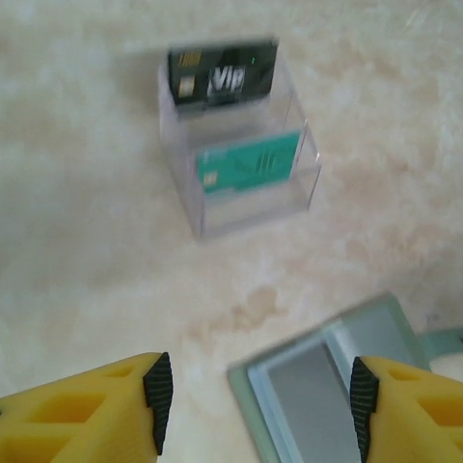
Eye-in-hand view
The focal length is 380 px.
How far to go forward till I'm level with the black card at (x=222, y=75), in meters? 0.243
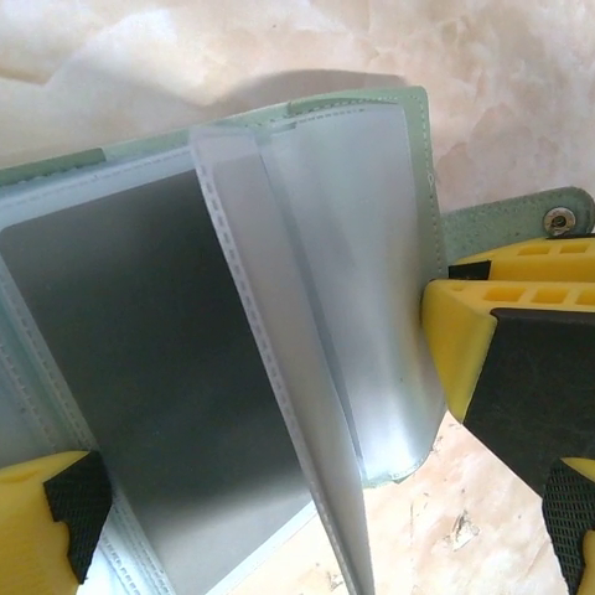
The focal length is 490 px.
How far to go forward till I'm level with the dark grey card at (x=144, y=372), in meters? 0.012
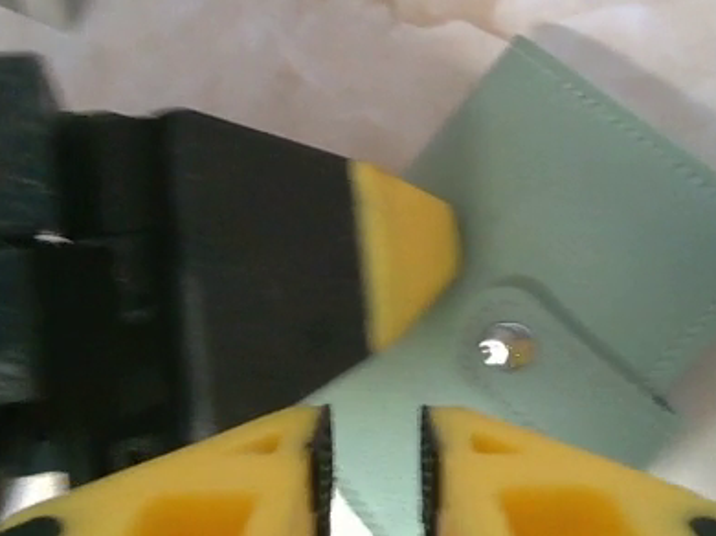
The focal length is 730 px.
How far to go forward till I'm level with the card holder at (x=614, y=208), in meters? 0.064
